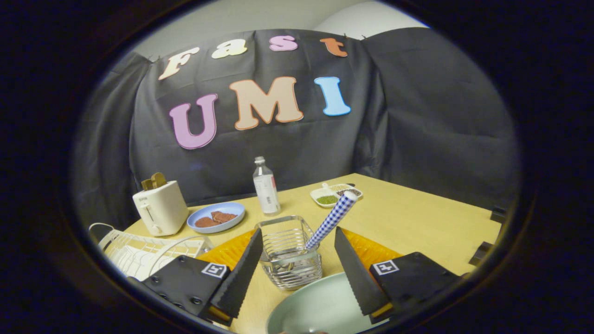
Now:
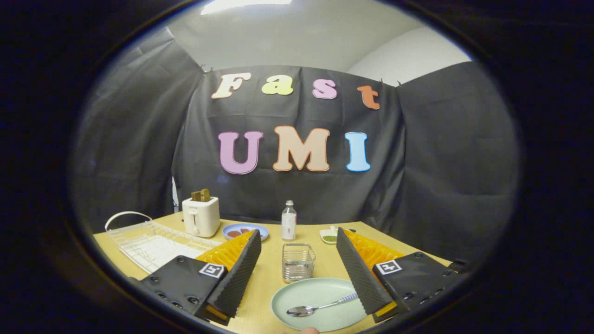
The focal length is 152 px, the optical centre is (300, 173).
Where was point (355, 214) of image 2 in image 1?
[347, 164]
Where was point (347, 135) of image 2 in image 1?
[317, 80]
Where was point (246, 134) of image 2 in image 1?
[198, 101]
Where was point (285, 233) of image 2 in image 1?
[265, 204]
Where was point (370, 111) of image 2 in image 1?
[337, 58]
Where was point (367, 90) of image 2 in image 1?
[331, 41]
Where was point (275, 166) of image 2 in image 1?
[238, 125]
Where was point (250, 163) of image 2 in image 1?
[209, 131]
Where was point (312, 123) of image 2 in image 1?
[273, 73]
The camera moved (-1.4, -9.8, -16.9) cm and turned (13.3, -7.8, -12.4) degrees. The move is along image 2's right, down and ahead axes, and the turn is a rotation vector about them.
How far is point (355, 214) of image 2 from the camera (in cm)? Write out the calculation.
In image 1: (347, 164)
Lens distortion: too large to triangulate
Depth by eye ≈ 95.4 cm
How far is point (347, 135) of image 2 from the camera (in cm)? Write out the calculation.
In image 1: (317, 80)
Lens distortion: too large to triangulate
Depth by eye ≈ 101.3 cm
